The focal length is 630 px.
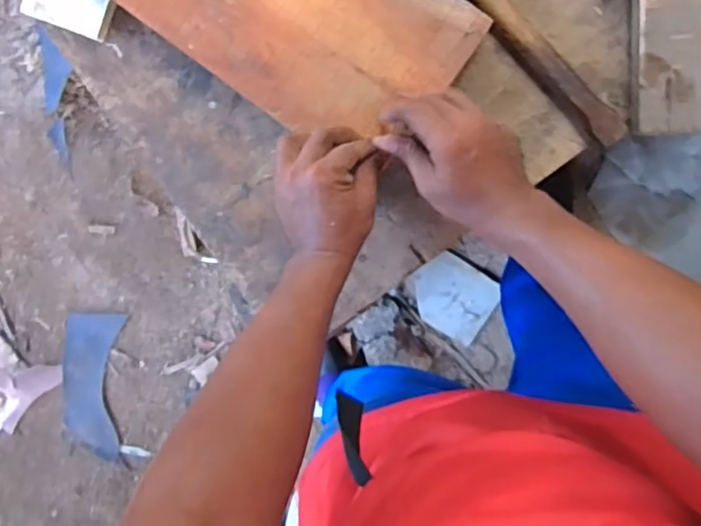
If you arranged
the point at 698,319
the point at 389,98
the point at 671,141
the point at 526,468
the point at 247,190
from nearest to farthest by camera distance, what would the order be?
the point at 698,319, the point at 526,468, the point at 389,98, the point at 247,190, the point at 671,141

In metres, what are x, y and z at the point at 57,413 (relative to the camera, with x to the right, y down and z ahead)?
(-0.707, 0.360, 1.491)

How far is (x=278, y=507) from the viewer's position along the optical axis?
0.419 m

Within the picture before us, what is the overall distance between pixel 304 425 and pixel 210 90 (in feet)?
1.160

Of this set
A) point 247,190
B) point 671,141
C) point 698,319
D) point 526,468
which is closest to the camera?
point 698,319

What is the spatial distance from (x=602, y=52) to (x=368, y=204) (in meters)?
0.285

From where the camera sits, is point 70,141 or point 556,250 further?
point 70,141

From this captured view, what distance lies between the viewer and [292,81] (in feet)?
1.910

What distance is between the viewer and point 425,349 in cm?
145.8

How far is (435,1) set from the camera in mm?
568

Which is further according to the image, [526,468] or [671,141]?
[671,141]

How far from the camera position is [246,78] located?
58.3 centimetres

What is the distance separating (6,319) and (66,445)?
34.0cm

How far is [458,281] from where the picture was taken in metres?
1.410

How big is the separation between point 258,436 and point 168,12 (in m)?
0.409

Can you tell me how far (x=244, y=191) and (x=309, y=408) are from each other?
257mm

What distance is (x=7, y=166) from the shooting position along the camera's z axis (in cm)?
146.7

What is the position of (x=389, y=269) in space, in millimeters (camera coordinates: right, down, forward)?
(37, 5, 646)

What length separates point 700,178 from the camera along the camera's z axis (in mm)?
1346

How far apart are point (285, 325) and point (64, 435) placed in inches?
49.36

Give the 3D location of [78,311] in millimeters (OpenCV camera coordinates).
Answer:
(-658, 114, 1477)

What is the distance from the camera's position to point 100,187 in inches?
57.36
